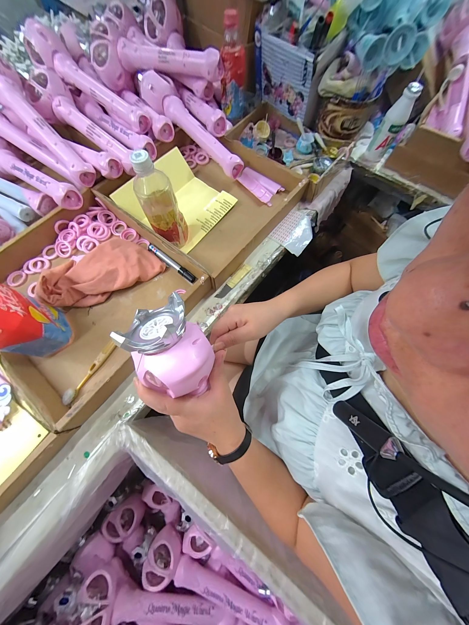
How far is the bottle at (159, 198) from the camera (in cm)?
39.3
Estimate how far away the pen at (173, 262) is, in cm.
44.8
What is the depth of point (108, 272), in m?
0.390
